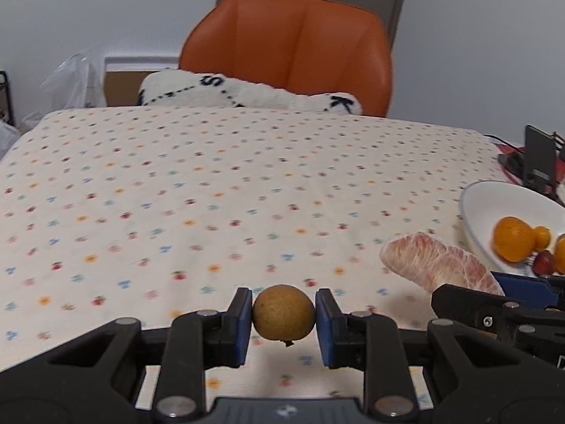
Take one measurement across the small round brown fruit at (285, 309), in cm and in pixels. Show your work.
Physical size ≈ 2.3 cm
Endpoints: (276, 340), (292, 286)
Size in the image = √((292 − 276)² + (340 − 286)²) = 56 px
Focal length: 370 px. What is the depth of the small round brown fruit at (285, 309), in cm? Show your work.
Distance = focal length × physical size / size in the image = 370 × 2.3 / 56 = 15.2 cm
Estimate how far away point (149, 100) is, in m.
0.718
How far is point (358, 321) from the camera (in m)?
0.110
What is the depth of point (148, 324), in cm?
20.2
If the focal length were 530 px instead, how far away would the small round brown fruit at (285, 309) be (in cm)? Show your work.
Distance = focal length × physical size / size in the image = 530 × 2.3 / 56 = 21.8 cm
